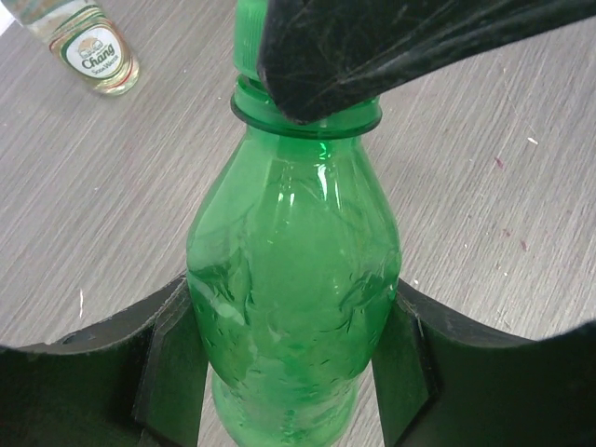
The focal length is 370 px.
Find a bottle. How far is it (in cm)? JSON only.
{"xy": [294, 256], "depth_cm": 8.6}
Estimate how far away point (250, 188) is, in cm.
8.6
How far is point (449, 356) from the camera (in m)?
0.07
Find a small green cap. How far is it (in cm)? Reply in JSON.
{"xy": [249, 34], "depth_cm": 6.6}
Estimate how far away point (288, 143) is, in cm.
8.1
